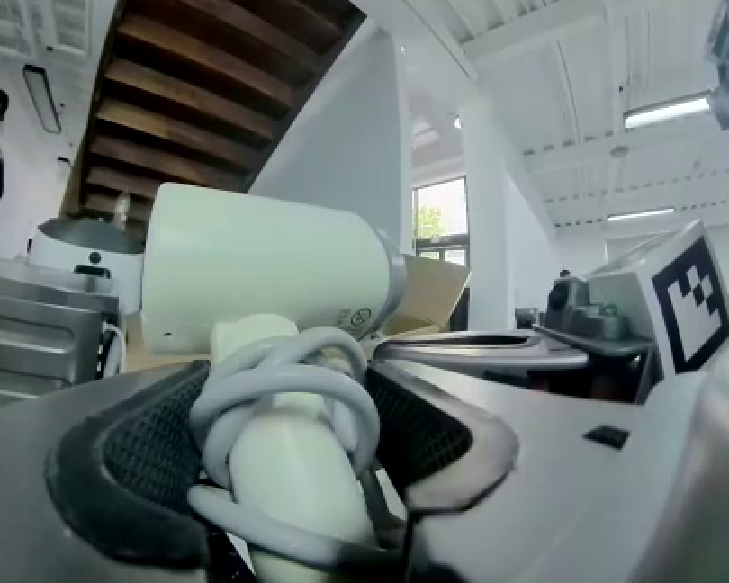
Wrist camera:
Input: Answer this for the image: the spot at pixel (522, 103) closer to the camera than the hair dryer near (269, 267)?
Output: No
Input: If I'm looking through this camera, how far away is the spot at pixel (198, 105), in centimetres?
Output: 114.5 cm
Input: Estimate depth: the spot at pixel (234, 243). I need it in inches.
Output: 3.4 in
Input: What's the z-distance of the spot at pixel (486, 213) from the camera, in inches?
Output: 67.5 in
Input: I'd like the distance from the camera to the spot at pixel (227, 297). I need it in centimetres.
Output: 8.6 cm
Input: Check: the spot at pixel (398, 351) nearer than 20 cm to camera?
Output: Yes
